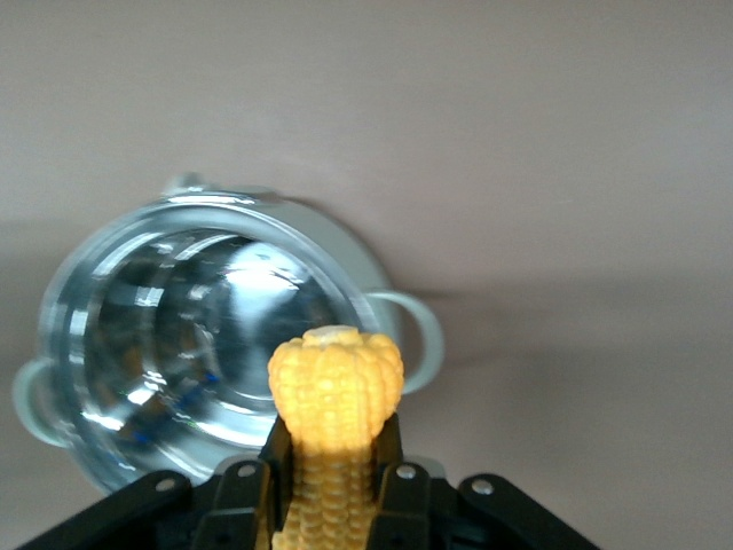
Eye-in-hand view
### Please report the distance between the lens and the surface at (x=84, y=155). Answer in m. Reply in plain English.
Relative to the camera, the surface at (x=84, y=155) sits at a depth of 0.415 m.

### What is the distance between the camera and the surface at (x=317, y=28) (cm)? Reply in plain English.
The distance between the lens and the surface at (x=317, y=28) is 37.8 cm.

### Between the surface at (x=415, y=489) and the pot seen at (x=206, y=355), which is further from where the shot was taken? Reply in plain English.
Of the two, the pot seen at (x=206, y=355) and the surface at (x=415, y=489), the farther is the pot seen at (x=206, y=355).

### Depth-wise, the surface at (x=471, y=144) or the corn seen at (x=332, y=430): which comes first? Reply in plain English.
Of the two, the surface at (x=471, y=144) and the corn seen at (x=332, y=430), the one nearest the camera is the corn seen at (x=332, y=430).

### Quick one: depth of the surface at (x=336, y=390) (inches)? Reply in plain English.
The surface at (x=336, y=390) appears at a camera distance of 5.3 in.

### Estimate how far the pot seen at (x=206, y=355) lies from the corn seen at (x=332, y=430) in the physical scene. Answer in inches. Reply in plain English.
A string stretched from the corn seen at (x=332, y=430) to the pot seen at (x=206, y=355) would measure 11.5 in.

